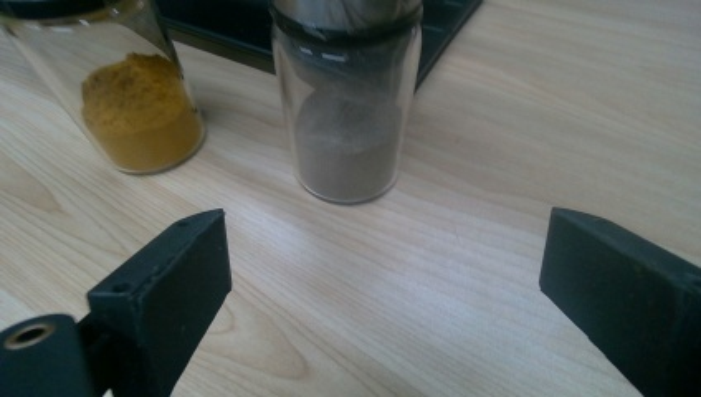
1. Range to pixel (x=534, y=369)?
I'd estimate 15.4 cm.
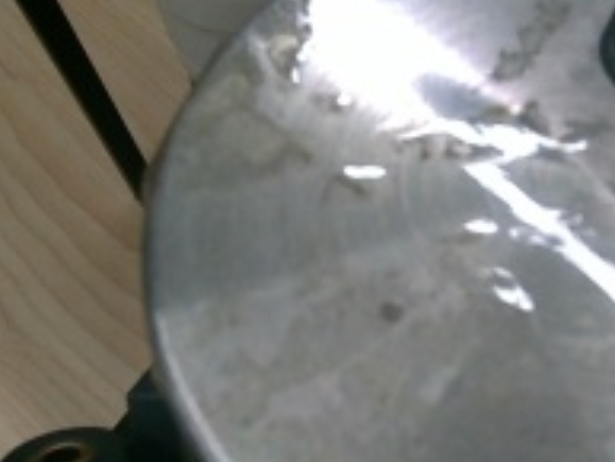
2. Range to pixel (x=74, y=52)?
I'd estimate 28.9 cm.
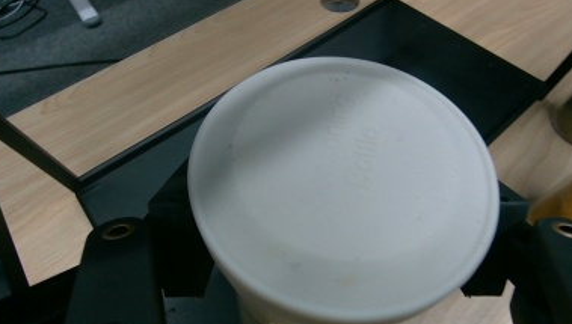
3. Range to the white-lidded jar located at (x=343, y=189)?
I'd estimate 7.4 cm.
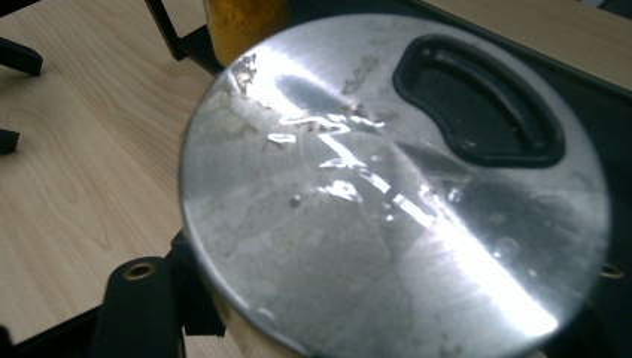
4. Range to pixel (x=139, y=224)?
I'd estimate 24.0 cm.
